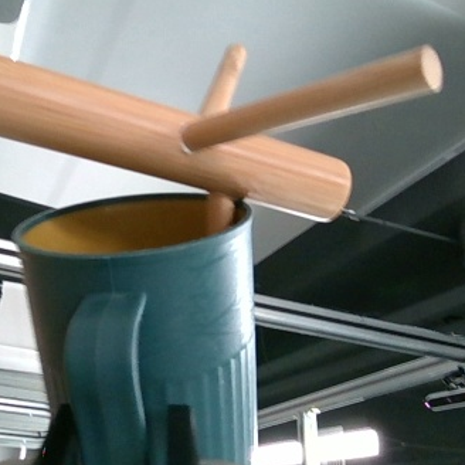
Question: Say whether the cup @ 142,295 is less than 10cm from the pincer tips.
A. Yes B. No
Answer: A. Yes

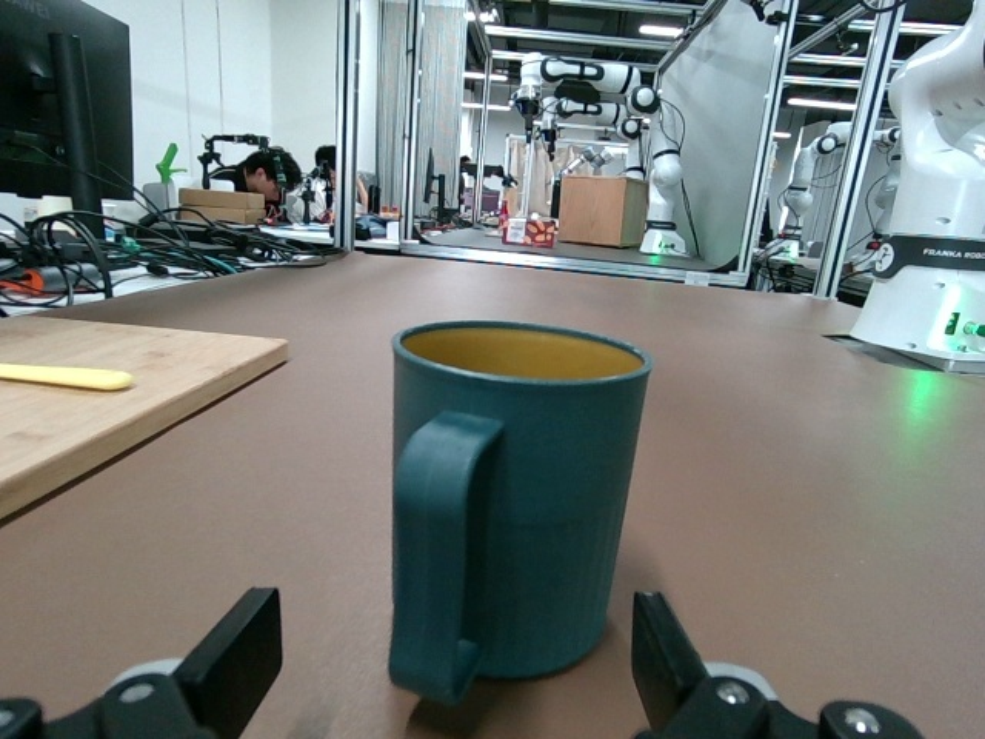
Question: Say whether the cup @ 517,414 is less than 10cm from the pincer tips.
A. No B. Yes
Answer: B. Yes

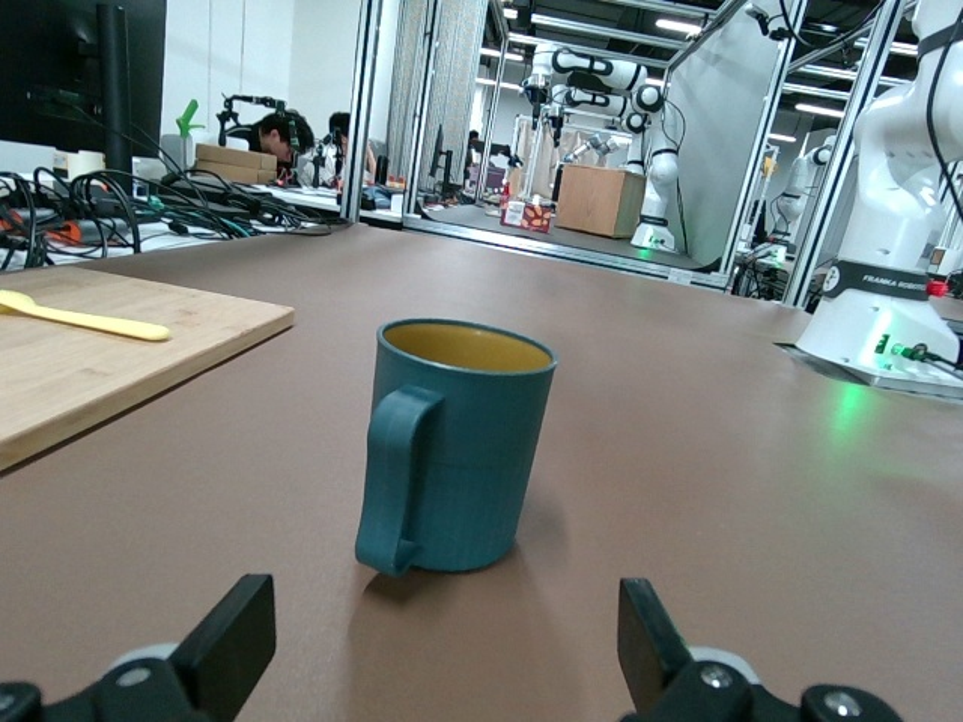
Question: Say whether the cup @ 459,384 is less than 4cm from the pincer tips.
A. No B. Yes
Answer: A. No

